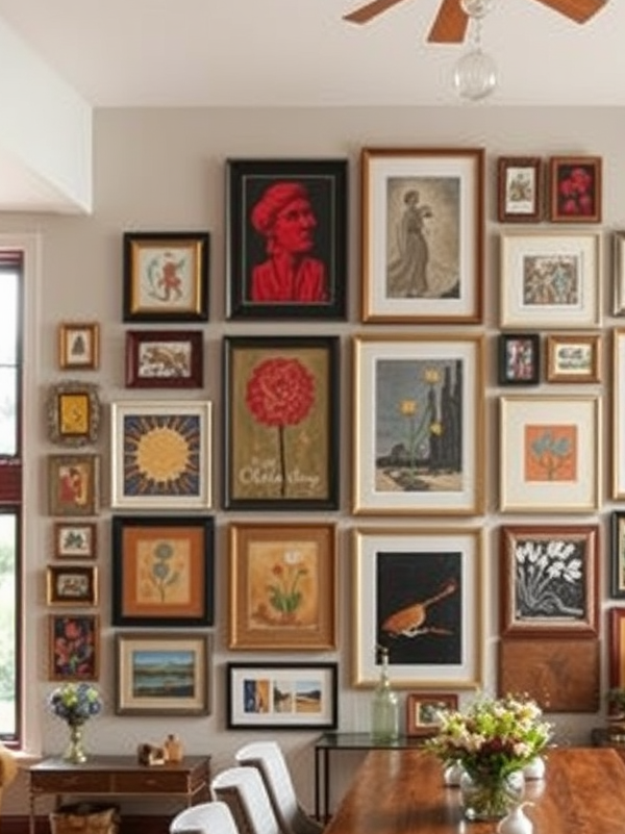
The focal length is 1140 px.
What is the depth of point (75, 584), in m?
6.285
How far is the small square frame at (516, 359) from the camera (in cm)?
618.8
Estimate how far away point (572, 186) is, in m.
6.207
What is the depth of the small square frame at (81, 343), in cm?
628.1
